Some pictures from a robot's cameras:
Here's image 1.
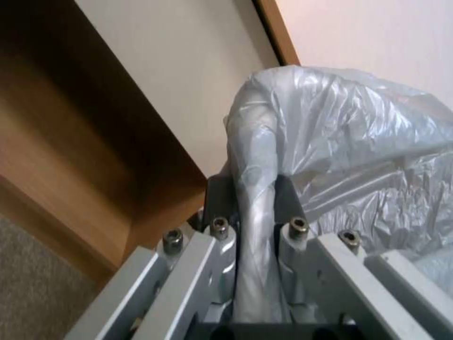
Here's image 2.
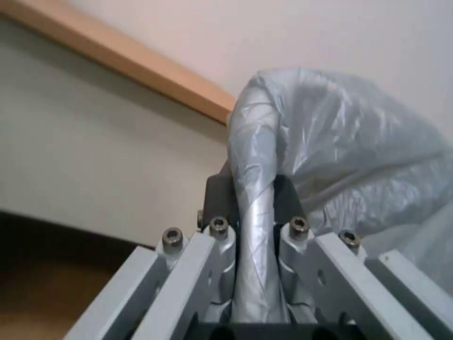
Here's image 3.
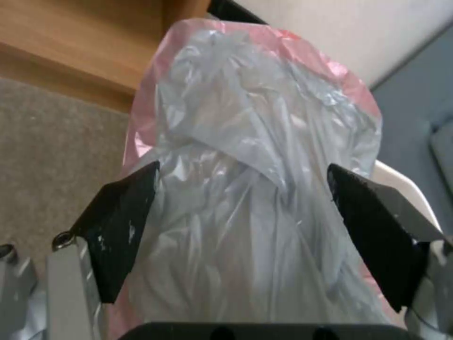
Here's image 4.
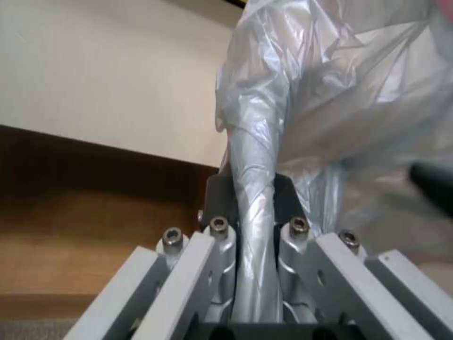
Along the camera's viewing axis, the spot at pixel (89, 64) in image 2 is 8.0 in out.
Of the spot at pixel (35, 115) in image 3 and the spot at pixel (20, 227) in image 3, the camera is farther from the spot at pixel (35, 115) in image 3.
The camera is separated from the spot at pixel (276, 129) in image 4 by 4.7 in.
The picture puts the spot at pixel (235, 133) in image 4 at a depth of 4.7 in.
